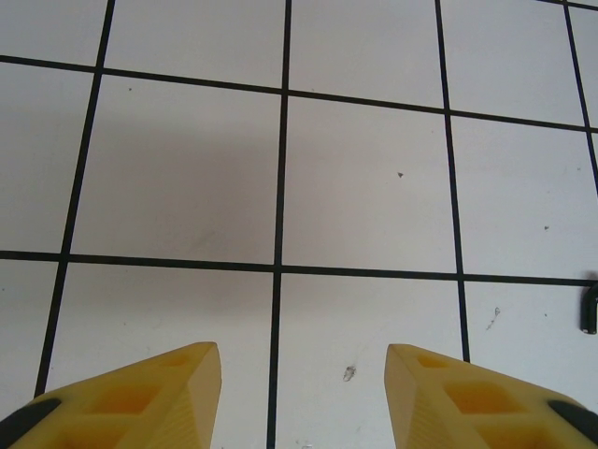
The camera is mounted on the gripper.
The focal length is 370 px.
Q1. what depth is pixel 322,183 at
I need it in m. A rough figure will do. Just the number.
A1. 0.20

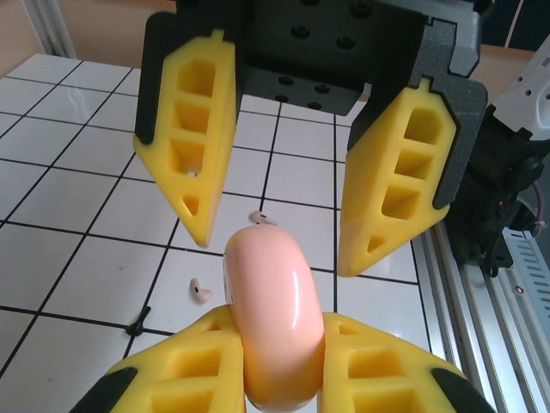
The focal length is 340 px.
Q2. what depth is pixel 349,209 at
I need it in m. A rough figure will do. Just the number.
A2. 0.12

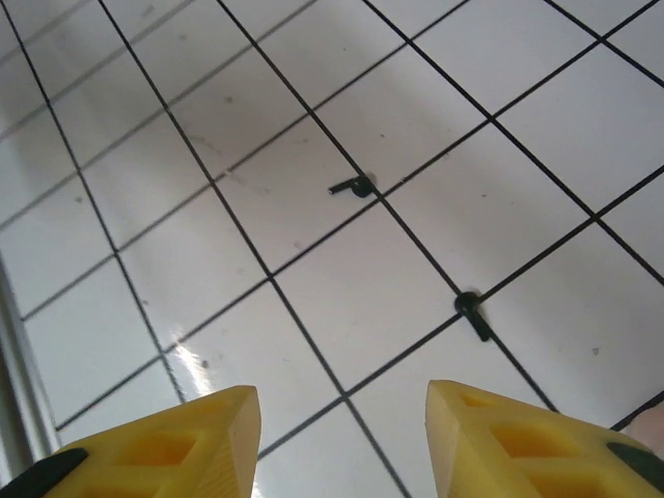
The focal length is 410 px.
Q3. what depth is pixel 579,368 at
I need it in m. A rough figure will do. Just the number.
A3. 0.24

